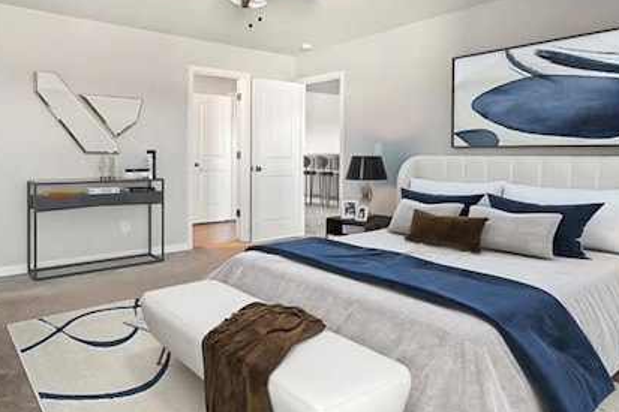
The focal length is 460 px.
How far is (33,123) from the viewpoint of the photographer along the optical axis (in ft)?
14.1

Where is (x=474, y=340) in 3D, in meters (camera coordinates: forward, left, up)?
(1.79, -0.59, -0.48)

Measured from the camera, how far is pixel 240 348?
182 cm

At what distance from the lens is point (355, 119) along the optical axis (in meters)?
5.50

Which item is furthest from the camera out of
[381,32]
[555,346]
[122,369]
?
[381,32]

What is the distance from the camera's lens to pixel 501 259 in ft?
9.38

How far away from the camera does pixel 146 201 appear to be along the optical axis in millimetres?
4715

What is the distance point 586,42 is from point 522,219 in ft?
5.30

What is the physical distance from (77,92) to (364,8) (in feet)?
9.80

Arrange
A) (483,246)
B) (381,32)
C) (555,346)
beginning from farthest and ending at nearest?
(381,32)
(483,246)
(555,346)

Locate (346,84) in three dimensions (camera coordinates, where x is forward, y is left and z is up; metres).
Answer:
(5.55, -0.45, 1.48)

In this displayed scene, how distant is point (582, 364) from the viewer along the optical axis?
2.06 metres

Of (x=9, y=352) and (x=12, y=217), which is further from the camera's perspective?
(x=12, y=217)

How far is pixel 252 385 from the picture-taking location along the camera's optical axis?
1687mm

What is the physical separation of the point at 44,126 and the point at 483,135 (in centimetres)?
418

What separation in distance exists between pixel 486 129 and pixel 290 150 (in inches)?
111

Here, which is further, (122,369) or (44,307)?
(44,307)

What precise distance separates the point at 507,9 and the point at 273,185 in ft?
11.2

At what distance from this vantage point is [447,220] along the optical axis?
10.4 ft

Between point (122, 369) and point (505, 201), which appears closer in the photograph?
point (122, 369)

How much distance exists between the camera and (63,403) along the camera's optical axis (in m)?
2.21

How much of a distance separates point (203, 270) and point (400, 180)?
215 centimetres

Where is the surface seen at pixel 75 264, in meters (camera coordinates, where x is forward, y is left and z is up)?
(4.72, 2.42, -0.59)
